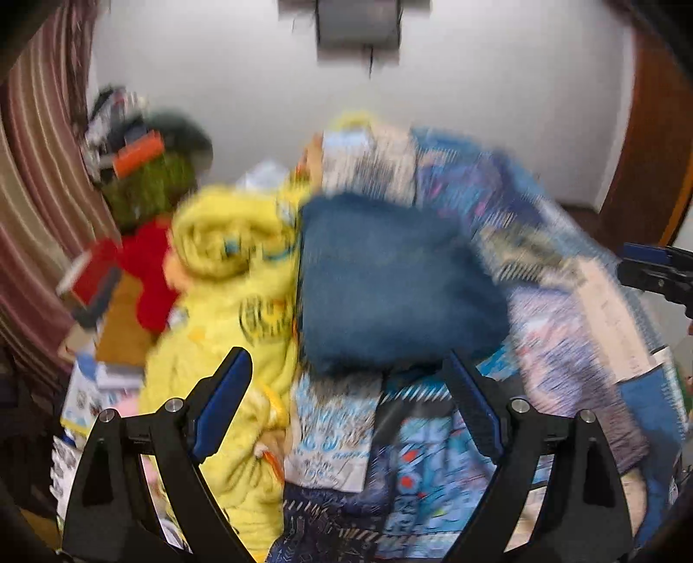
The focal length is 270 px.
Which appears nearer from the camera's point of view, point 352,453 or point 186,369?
point 352,453

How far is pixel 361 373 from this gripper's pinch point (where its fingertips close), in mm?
206

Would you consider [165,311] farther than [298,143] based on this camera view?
No

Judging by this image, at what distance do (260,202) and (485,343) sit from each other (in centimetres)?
39.2

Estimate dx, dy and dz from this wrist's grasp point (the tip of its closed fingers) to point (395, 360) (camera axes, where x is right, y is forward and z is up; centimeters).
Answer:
(5.3, 14.5, -5.1)

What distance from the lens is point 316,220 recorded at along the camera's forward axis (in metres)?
0.390

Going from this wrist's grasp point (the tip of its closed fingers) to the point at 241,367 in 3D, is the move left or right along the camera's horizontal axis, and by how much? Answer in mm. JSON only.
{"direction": "left", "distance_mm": 43}

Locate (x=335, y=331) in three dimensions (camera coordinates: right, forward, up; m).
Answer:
(-0.011, 0.272, -0.052)

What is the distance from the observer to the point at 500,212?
1.591ft

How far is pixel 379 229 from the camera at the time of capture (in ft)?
1.192

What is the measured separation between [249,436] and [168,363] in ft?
0.569

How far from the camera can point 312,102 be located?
1157 mm

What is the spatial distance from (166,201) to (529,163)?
2.199 meters

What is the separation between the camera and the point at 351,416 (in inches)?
11.33

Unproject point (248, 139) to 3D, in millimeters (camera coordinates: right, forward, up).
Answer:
(-549, 1267, 791)

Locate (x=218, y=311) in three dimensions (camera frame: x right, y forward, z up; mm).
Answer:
(-183, 348, -44)

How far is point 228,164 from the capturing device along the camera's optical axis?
135.9 centimetres

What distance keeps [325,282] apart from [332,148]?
390 mm

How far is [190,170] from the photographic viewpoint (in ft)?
4.216

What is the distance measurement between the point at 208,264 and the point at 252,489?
1.033 feet

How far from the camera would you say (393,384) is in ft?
1.021

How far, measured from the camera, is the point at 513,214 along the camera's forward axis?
19.50 inches

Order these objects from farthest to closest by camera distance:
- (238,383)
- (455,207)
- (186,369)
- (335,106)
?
(335,106) > (455,207) > (186,369) > (238,383)

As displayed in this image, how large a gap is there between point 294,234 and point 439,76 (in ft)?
4.324

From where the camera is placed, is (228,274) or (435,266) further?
(228,274)

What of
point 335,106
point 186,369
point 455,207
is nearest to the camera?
point 186,369

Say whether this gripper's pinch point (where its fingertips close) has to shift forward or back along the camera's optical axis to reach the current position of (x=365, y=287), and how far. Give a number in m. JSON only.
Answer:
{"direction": "forward", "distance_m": 0.168}
